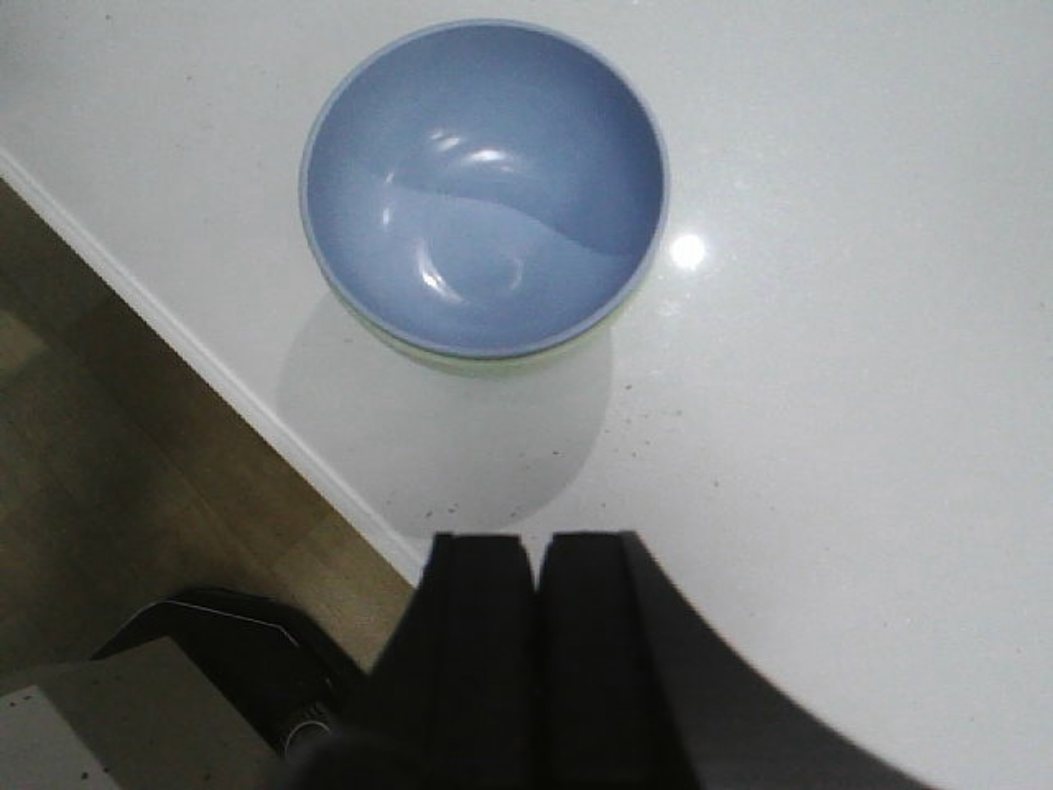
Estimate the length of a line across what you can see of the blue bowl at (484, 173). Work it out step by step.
Actual size ≈ 13.3 cm
Opposite edges: (301, 190), (663, 190)
Size in pixels = 663 - 301 = 362 px
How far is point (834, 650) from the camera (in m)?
0.304
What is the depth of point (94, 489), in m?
1.071
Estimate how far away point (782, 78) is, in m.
0.409
